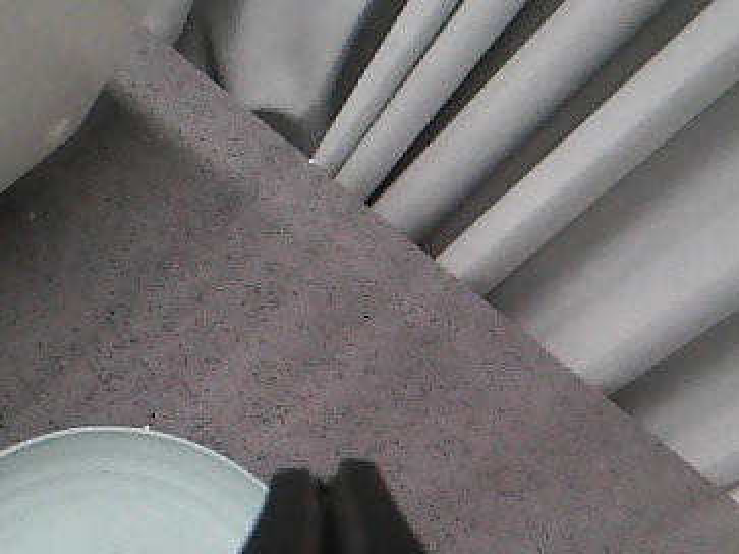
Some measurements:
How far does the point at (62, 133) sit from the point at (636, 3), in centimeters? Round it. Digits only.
32
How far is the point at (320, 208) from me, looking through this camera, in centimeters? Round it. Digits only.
63
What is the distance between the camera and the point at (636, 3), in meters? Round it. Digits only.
0.56
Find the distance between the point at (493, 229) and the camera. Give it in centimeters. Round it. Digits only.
65
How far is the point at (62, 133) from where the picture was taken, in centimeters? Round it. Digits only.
46
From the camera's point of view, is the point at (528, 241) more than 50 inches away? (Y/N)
N
